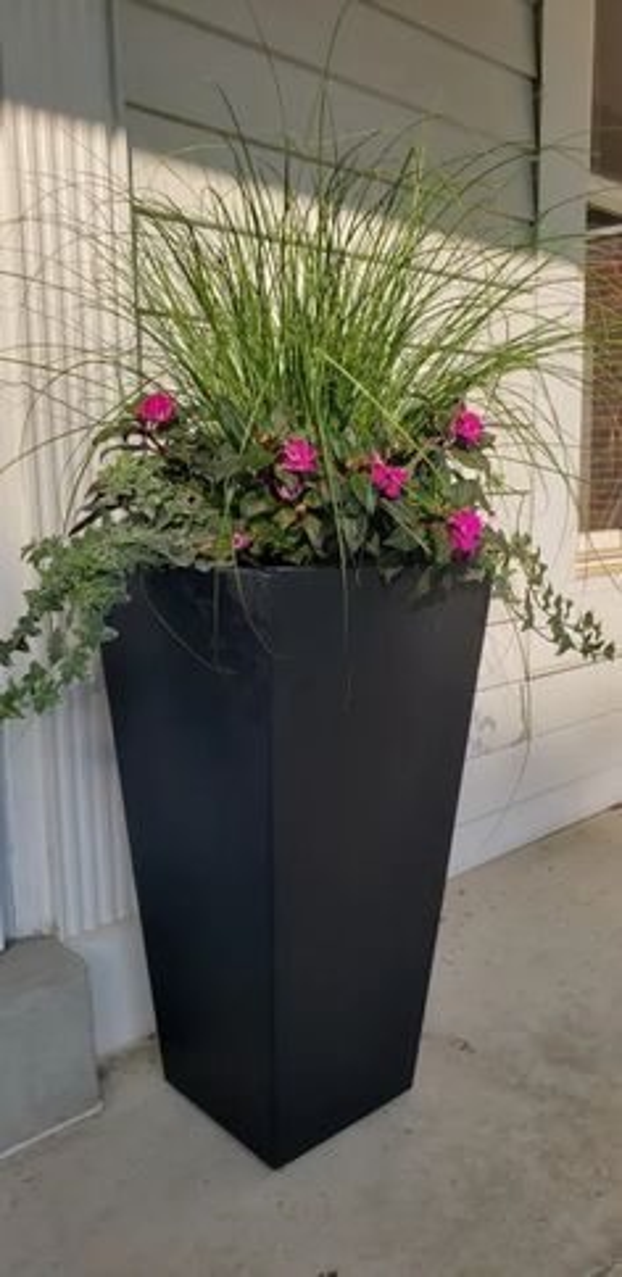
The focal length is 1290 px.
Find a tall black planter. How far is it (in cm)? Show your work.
Location: (291, 833)
Opposite edges: (280, 1165), (296, 570)
Size in pixels = sqrt((296 - 280)^2 + (1165 - 570)^2) = 595 px
True size: about 70.0 cm
Depth = focal length * true size / size in pixels = 1290 * 70.0 / 595 = 151.8 cm
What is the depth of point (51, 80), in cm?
157.9
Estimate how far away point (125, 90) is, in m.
1.672
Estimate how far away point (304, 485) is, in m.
1.394
